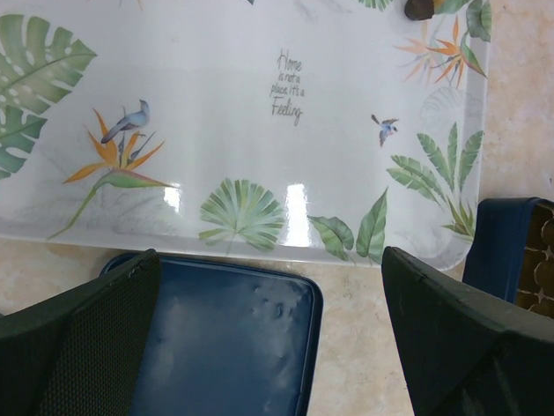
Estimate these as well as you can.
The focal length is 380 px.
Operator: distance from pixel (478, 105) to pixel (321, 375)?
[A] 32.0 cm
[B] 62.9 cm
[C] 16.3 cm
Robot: A
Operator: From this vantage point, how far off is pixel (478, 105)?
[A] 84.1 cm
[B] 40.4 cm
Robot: B
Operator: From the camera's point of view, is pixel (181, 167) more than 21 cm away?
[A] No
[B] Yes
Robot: B
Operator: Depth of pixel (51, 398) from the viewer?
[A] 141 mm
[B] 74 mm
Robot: B
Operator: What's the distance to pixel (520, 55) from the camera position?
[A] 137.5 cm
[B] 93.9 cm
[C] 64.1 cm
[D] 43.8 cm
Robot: D
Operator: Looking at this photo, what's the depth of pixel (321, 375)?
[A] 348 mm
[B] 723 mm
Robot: A
